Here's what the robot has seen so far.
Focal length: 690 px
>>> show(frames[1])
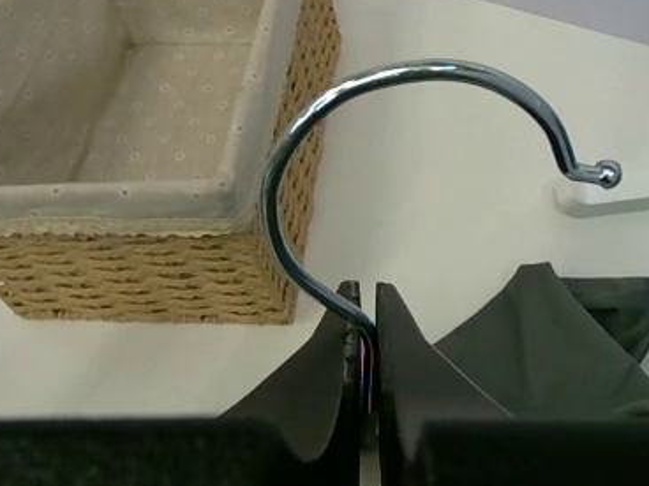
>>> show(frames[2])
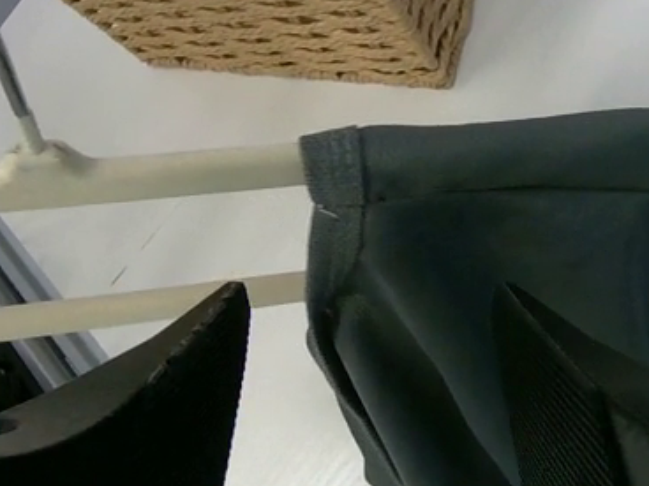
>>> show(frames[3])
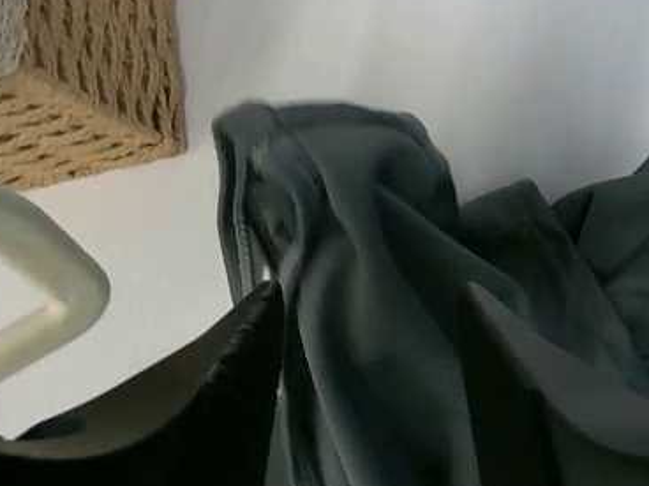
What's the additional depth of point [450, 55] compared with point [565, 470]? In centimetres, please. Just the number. 30.3
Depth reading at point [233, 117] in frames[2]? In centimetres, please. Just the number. 48.2
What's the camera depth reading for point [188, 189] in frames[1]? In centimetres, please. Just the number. 42.5
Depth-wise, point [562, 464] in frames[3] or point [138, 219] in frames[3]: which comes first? point [562, 464] in frames[3]
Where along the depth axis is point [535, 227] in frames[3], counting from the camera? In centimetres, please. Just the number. 32.5
